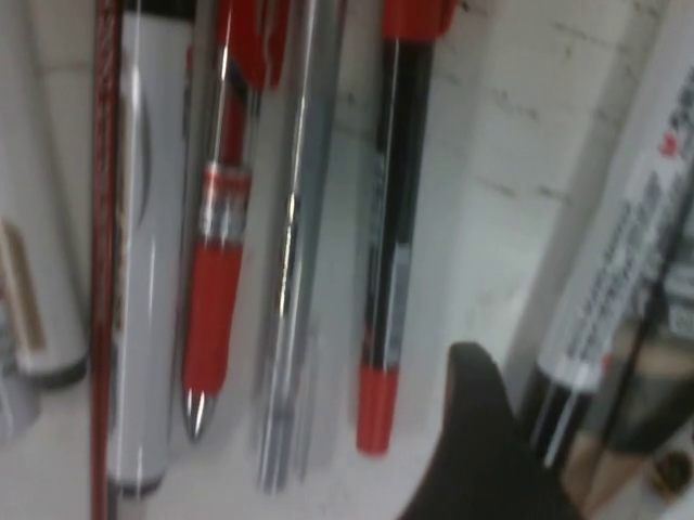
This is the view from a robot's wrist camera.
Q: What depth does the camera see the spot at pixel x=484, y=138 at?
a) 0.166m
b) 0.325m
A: a
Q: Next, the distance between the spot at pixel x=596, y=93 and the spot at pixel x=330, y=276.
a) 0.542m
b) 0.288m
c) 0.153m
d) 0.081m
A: d
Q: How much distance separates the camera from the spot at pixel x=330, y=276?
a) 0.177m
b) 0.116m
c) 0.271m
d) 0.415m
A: a
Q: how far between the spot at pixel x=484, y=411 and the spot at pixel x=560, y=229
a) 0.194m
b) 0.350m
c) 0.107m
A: c
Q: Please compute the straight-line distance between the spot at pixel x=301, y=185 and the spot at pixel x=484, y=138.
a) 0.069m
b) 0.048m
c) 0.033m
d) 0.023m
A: b
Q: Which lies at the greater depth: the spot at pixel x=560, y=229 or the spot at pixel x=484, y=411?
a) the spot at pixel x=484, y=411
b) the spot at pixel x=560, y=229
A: b
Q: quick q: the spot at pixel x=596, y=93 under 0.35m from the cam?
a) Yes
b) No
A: a
